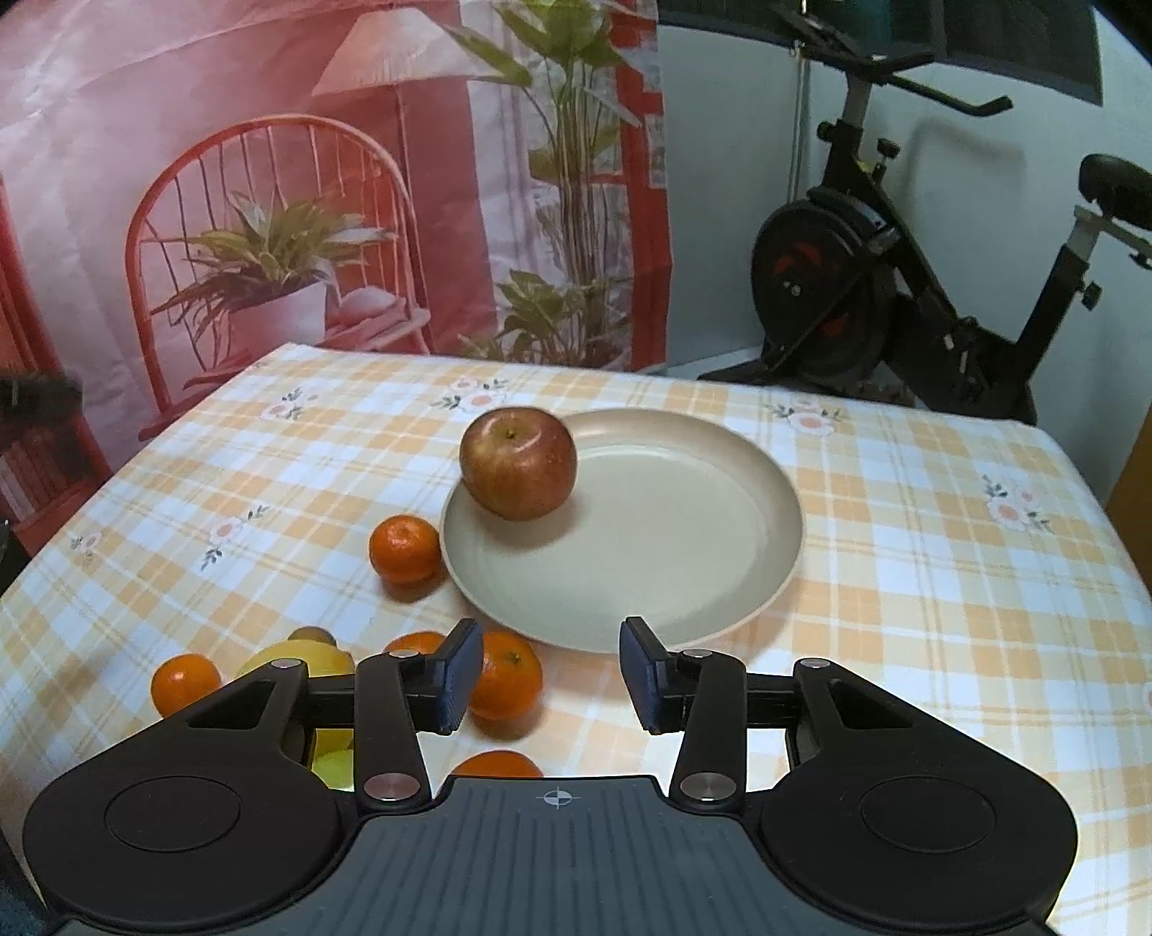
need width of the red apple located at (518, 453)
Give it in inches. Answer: 2.5
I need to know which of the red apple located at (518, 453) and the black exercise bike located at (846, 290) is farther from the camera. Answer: black exercise bike
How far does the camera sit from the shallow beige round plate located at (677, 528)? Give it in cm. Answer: 30.0
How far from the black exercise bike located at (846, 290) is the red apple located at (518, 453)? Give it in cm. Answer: 111.6
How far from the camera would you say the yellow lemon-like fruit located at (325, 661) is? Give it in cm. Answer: 19.7
